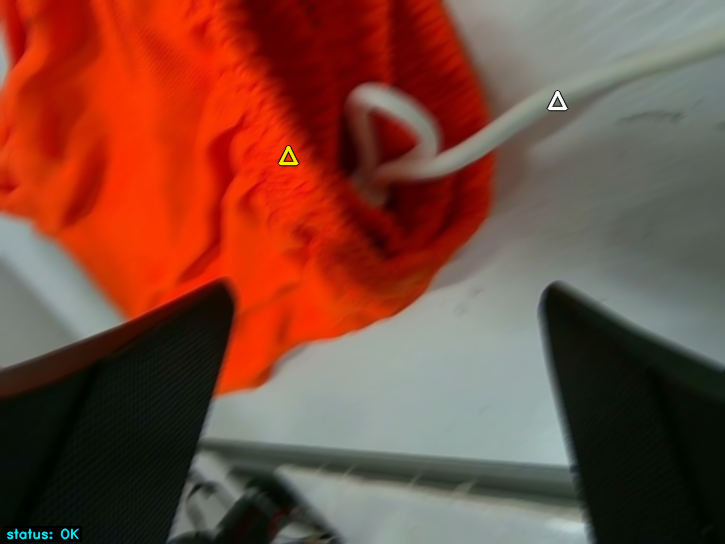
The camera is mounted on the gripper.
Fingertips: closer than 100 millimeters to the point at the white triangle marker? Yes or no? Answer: yes
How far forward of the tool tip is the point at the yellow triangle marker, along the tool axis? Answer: 23 millimeters
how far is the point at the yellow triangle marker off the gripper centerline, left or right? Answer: left by 26 millimeters
